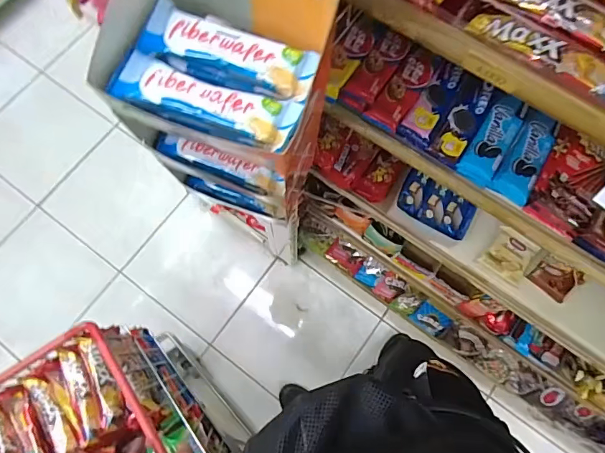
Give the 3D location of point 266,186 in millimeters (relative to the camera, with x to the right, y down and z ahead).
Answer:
(-37, -41, 435)

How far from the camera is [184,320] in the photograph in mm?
1361

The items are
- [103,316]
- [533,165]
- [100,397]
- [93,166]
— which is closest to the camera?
[533,165]

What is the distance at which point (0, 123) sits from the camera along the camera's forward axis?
1.60 meters

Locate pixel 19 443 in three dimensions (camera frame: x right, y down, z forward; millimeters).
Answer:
(-434, 332, 648)

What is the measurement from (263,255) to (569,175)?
3.294ft

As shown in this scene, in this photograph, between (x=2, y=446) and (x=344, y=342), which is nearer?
(x=2, y=446)

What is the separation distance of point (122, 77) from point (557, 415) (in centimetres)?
130.0

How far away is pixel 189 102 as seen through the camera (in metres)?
0.31

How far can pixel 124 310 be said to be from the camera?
1.35m

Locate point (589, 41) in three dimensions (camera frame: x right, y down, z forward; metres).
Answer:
(0.261, -0.168, 0.388)

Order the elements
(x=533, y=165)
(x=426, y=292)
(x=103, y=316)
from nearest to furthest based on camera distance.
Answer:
(x=533, y=165) → (x=426, y=292) → (x=103, y=316)

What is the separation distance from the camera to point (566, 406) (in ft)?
3.66

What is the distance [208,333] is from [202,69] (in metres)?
1.15

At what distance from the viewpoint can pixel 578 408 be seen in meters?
1.10

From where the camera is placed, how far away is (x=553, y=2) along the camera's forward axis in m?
0.39

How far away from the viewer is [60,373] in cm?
66.9

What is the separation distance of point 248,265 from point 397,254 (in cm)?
58.5

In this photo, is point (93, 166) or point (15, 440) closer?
point (15, 440)

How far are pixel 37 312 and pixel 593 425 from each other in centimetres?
172.9

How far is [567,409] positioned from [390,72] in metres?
1.03

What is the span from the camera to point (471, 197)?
586 mm

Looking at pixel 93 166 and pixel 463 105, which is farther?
pixel 93 166
